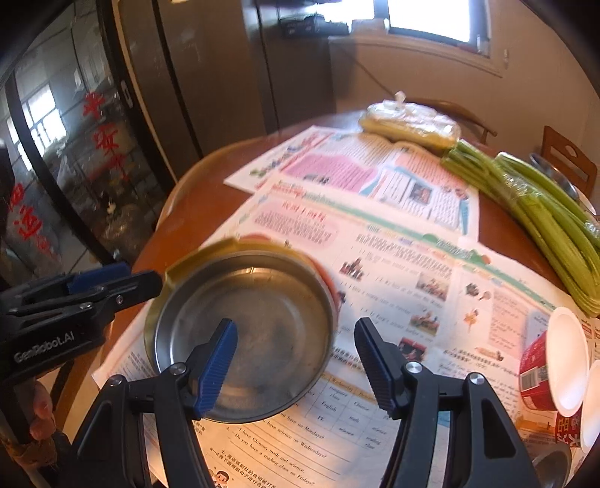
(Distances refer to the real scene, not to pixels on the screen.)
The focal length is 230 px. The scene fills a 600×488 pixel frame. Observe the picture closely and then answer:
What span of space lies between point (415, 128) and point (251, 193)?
1.071ft

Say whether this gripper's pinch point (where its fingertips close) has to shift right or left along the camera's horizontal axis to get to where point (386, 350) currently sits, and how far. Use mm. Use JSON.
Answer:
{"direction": "right", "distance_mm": 36}

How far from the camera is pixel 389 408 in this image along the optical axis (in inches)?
2.52

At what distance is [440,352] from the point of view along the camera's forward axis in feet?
0.52

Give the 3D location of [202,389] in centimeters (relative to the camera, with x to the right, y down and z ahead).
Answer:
(-3.3, 4.5, 6.7)

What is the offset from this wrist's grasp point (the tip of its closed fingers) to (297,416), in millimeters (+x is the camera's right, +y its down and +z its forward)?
(-1, 79, 17)

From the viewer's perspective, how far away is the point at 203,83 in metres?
0.66

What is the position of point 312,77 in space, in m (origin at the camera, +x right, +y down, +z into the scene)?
(0.069, -0.853, 0.811)

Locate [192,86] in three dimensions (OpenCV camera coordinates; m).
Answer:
(-0.447, -0.746, 0.690)

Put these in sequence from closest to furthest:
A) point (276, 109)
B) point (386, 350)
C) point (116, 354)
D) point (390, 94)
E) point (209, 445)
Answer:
point (386, 350) < point (209, 445) < point (116, 354) < point (276, 109) < point (390, 94)

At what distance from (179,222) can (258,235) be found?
137 mm

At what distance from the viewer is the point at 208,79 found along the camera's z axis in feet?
2.09

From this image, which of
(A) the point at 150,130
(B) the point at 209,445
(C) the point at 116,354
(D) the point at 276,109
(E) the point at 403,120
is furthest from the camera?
(A) the point at 150,130

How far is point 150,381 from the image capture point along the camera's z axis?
6.5 centimetres

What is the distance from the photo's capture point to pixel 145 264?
0.26m

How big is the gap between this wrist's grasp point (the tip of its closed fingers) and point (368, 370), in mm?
50

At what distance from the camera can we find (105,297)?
8.9 cm

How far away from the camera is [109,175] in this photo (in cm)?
106.3

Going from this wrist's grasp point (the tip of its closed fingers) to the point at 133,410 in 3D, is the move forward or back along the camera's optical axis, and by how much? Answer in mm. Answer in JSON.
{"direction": "back", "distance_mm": 75}

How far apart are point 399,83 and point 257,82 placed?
2.512 feet

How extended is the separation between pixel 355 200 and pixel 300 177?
9.5 centimetres

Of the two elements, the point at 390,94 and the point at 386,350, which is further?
the point at 390,94

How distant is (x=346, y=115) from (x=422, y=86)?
2.466 ft

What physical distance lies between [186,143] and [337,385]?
1295 mm

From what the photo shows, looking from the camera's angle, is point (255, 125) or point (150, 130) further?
point (150, 130)

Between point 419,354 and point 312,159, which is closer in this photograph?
point 419,354

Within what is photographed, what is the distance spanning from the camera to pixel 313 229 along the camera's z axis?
25.7 cm
